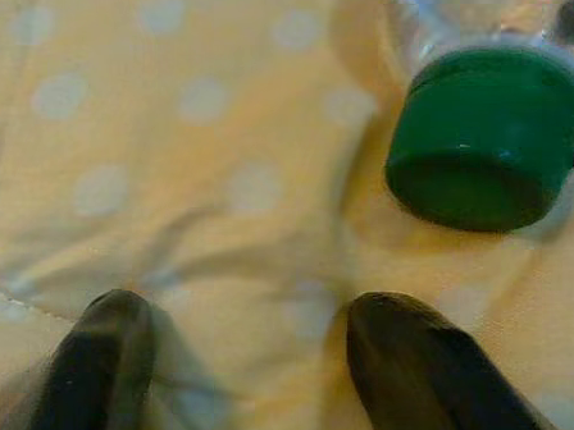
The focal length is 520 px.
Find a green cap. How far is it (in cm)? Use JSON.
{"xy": [479, 160], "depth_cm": 8.6}
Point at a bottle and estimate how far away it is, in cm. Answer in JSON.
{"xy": [509, 46], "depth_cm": 8.8}
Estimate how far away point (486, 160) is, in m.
0.085
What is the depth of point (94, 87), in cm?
11.8
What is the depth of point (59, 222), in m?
0.109
